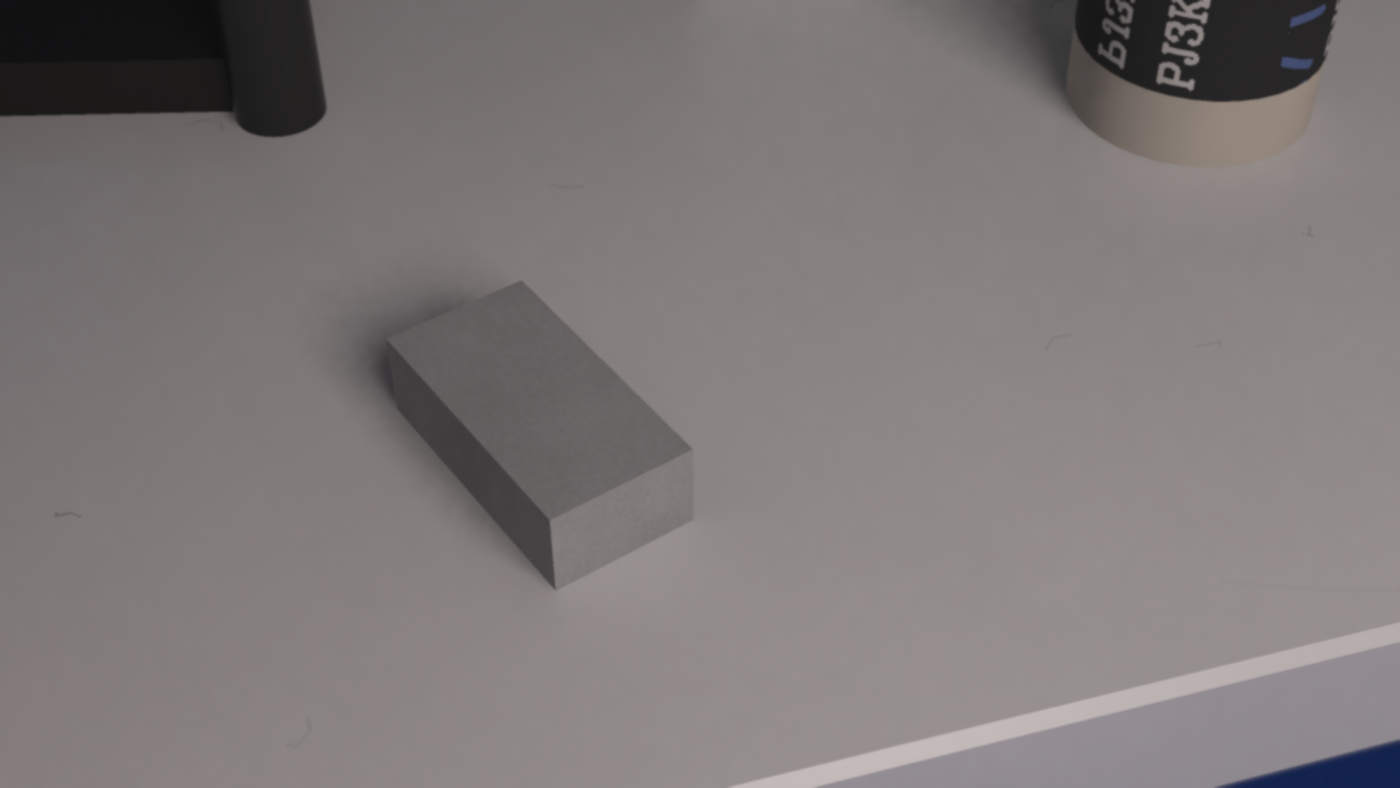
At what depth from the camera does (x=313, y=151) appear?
0.379 m

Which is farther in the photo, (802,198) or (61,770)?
(802,198)

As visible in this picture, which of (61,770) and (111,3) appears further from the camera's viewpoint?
(111,3)

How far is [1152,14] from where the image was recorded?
357 millimetres

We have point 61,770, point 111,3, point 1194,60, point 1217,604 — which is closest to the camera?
point 61,770

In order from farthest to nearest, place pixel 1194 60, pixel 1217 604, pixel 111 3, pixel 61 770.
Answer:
pixel 111 3 > pixel 1194 60 > pixel 1217 604 > pixel 61 770

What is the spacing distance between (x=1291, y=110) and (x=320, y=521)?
0.197 meters

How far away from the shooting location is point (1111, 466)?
314 millimetres

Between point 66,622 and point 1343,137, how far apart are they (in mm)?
251

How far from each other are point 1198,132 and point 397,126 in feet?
0.506

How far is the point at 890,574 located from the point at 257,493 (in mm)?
101

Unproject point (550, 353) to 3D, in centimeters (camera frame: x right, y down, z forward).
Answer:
(-2.4, -0.6, 31.2)

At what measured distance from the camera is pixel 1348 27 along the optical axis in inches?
16.12

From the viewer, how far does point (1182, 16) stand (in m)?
0.353

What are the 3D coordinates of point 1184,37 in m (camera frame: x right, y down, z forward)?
(0.088, -0.065, 0.356)

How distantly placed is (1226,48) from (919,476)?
0.106 m

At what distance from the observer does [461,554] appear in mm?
301

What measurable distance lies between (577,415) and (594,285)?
2.07 inches

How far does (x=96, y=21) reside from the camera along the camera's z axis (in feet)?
1.283

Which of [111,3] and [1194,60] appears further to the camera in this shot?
[111,3]

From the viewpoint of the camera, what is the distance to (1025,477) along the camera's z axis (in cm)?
31.3

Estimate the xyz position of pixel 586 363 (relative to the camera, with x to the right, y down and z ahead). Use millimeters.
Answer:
(-18, -5, 310)

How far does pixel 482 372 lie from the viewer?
1.013ft
